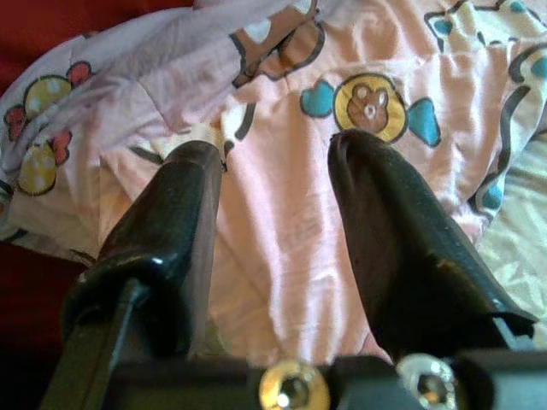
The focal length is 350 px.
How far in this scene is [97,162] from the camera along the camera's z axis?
351 mm

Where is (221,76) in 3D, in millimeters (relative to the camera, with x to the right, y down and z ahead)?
(-61, -157, 423)

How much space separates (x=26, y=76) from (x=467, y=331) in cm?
51.3

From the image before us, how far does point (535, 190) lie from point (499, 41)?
0.757ft

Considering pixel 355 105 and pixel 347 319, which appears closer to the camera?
pixel 347 319

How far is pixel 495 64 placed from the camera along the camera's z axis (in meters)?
0.355

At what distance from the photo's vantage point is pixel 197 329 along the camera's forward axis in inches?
2.94

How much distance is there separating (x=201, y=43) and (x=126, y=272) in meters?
0.418

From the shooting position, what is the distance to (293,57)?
1.521 feet

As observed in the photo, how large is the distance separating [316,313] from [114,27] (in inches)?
17.84

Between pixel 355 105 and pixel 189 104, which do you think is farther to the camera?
pixel 189 104

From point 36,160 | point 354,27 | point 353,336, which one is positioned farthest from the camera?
point 354,27

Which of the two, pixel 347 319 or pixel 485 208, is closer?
pixel 347 319

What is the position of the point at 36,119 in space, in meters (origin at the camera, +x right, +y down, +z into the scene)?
(-0.284, -0.102, 0.413)

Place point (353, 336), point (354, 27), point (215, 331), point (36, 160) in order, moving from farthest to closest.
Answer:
point (354, 27) → point (36, 160) → point (215, 331) → point (353, 336)

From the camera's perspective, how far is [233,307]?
304 millimetres

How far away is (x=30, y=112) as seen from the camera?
412 millimetres

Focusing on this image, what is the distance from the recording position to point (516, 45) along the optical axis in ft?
1.175

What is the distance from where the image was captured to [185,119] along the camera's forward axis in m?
0.392

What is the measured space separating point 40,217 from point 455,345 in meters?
0.441

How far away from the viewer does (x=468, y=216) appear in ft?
1.070

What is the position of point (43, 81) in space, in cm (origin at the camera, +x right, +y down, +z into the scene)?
(-27.5, -14.8, 41.1)

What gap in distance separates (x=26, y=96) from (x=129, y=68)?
0.125 meters
